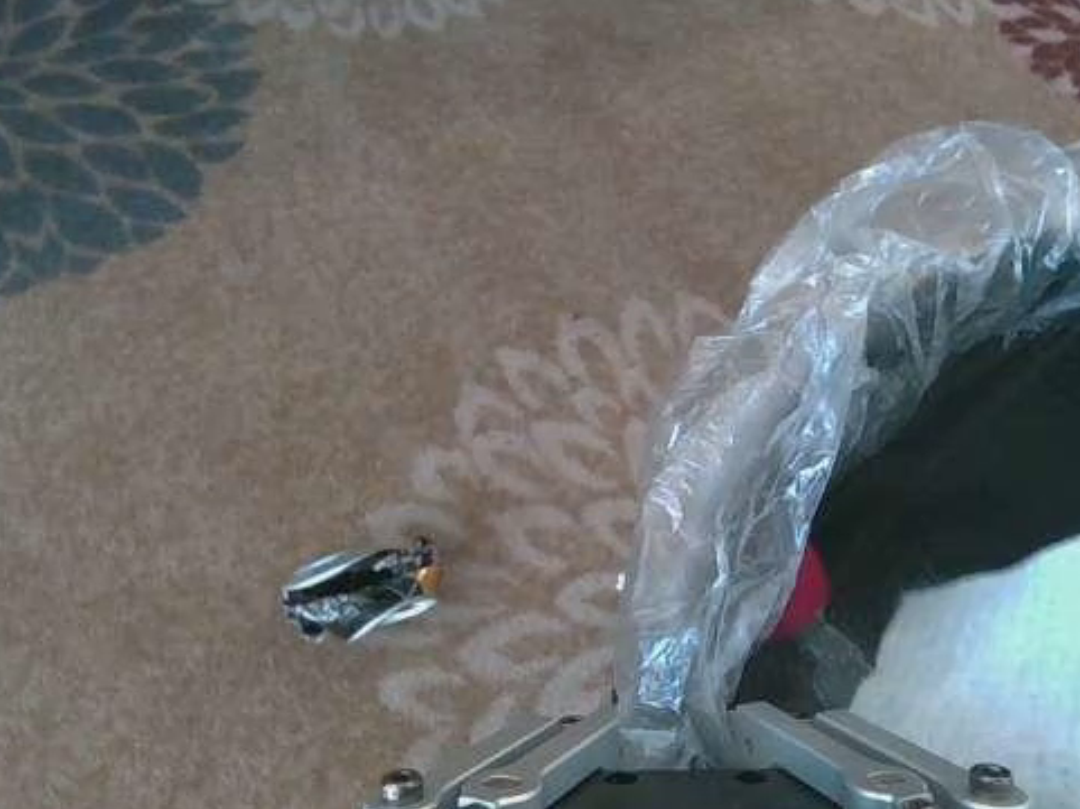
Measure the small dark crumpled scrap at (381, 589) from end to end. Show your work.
Actual span ≈ 7.8 cm
Opposite edges: (284, 607), (438, 580)
Apparent span = √((438 − 284)² + (607 − 580)²) = 156 px
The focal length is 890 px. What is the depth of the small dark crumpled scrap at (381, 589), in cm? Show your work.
Distance from the camera = focal length × actual span ÷ apparent span = 890 × 7.8 ÷ 156 = 44.5 cm
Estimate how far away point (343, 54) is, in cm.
66.2
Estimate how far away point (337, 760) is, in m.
0.458
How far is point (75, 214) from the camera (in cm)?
57.0
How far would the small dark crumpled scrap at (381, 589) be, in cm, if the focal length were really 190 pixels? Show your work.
Distance from the camera = focal length × actual span ÷ apparent span = 190 × 7.8 ÷ 156 = 9.5 cm
